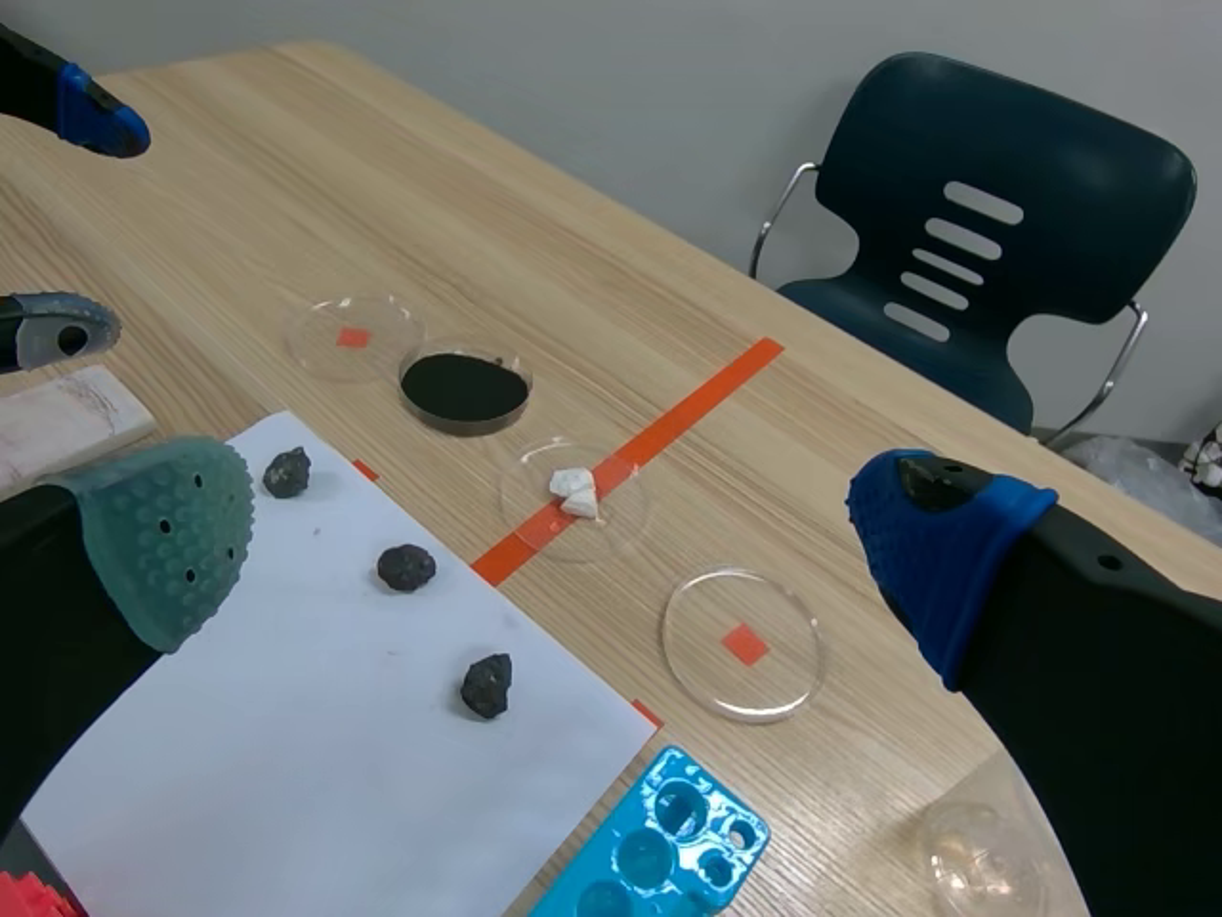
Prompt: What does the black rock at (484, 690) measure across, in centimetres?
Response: 2.3 centimeters

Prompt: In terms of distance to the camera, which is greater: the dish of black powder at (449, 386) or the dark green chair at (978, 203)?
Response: The dark green chair

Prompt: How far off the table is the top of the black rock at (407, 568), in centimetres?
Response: 1.9 centimeters

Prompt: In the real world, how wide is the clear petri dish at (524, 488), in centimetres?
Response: 9.2 centimeters

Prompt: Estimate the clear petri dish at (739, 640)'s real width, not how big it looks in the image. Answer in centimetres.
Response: 9.0 centimeters

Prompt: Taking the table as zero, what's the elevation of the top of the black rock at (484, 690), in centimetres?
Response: 1.8 centimeters

